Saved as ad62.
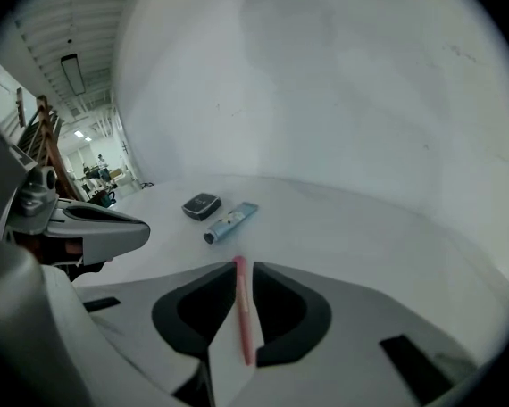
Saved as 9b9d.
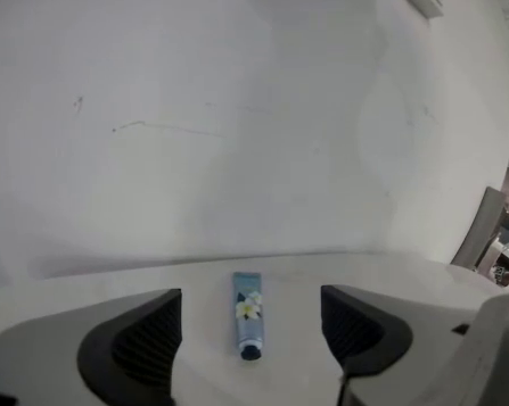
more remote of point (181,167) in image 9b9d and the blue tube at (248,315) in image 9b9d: point (181,167) in image 9b9d
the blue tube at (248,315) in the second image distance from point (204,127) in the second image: 8.1 inches
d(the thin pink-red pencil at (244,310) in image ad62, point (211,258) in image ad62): 3.2 inches
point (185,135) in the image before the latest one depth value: 19.1 inches
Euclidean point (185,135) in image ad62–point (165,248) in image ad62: 19.1 inches
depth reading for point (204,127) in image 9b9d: 7.1 inches
